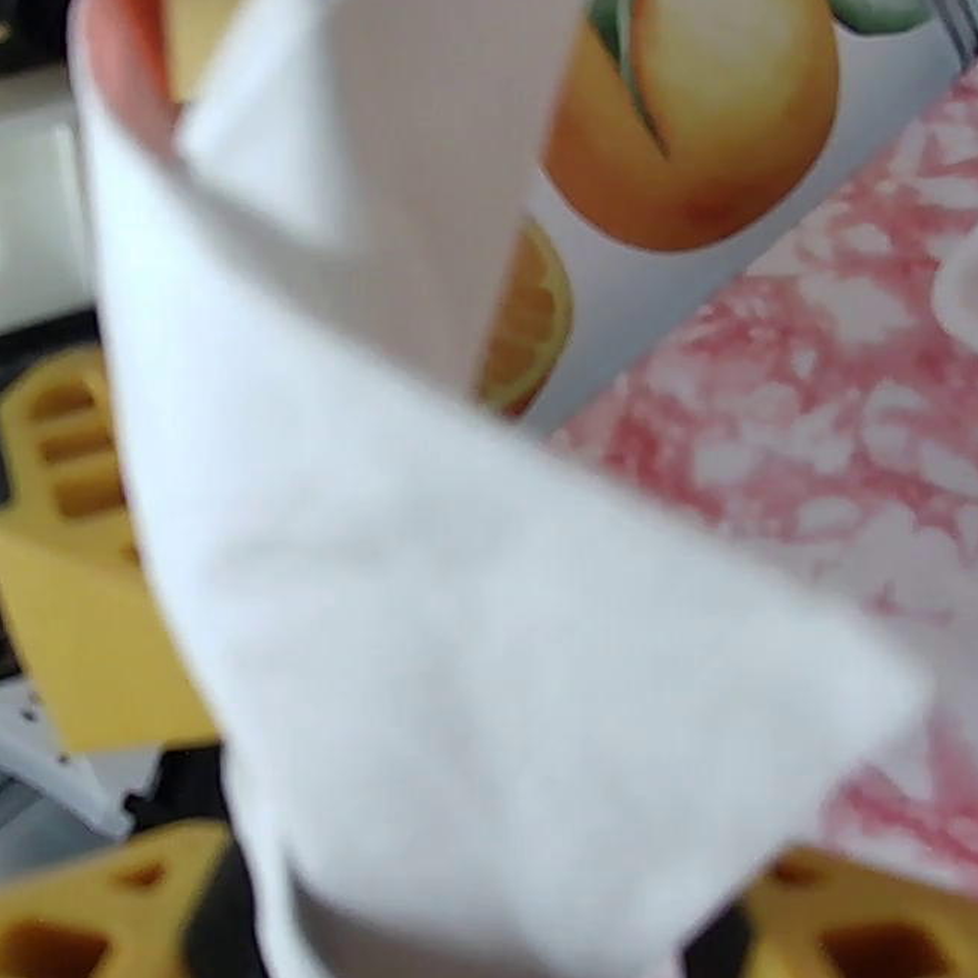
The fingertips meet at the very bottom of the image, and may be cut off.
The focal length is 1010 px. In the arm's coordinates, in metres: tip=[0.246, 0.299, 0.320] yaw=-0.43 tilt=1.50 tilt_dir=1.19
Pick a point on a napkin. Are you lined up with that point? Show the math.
Napkin: at (522, 719)
Going straight down, the gripper lands at: (491, 894)
Offset right in the image ≈ 0.023 m
Offset up in the image ≈ -0.006 m (as if seen from straight overhead; perspective puts the point's pixel above the landing spot)
Image right, in the arm's axes = (cos(yaw), sin(yaw)) = (cos(-0.43), sin(-0.43)) = (0.909, -0.417)
Image up, in the arm's axes = (-sin(yaw), cos(yaw)) = (0.417, 0.909)
Move = offset right * image right + offset up * image up = 0.023 * (0.909, -0.417) + (-0.006) * (0.417, 0.909) = (0.018, -0.015) m
Target = tip + move = (0.246, 0.299) + (0.018, -0.015) = (0.264, 0.284) m
Length of the move = sqrt(0.018^2 + (-0.015)^2) = 0.023 m
Lined up (within 0.02 m)? 0.023 >= 0.02, so no
